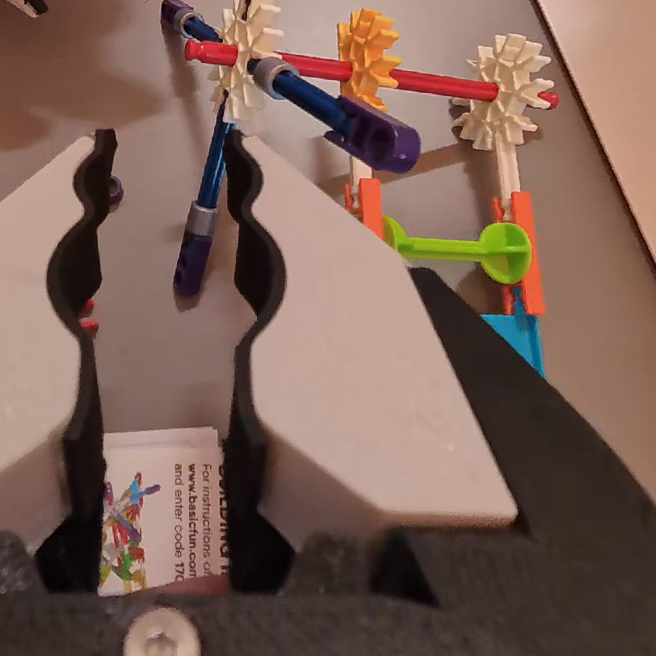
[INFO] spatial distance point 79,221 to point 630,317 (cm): 19.2
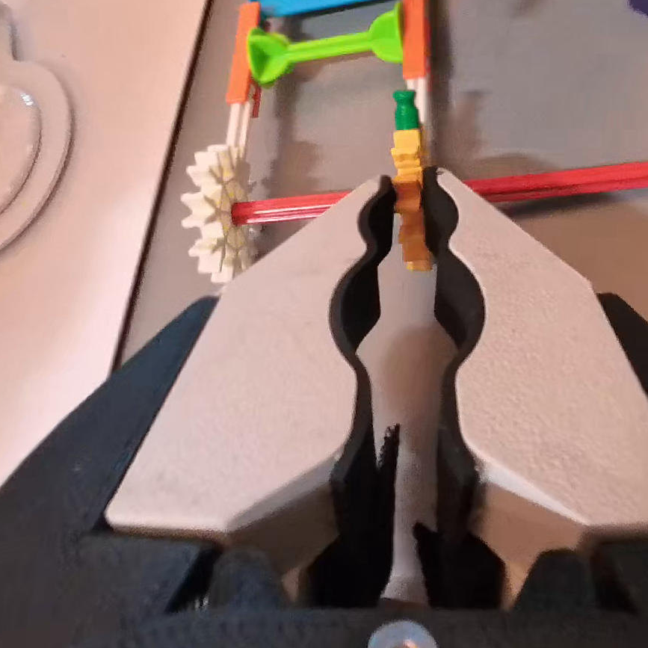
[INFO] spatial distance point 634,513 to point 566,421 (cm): 1.3
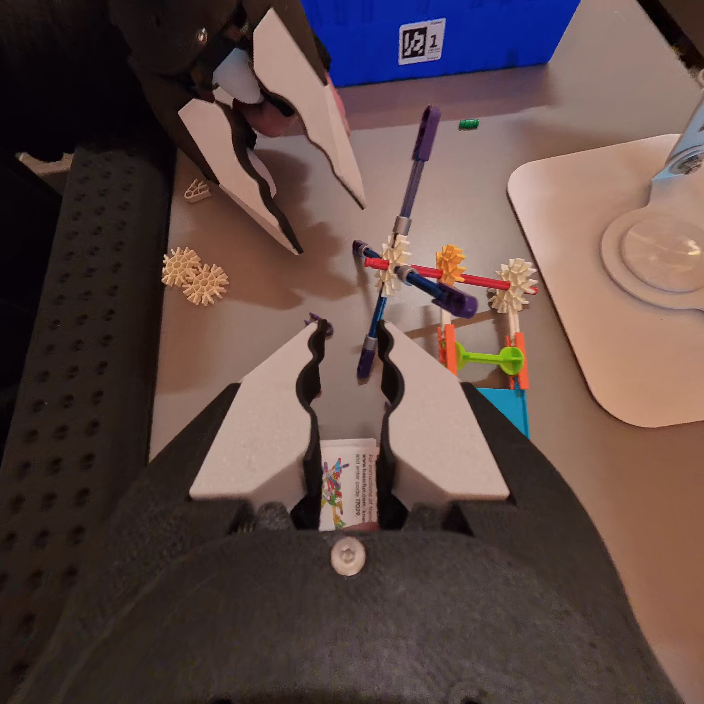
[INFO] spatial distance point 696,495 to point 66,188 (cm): 53.8
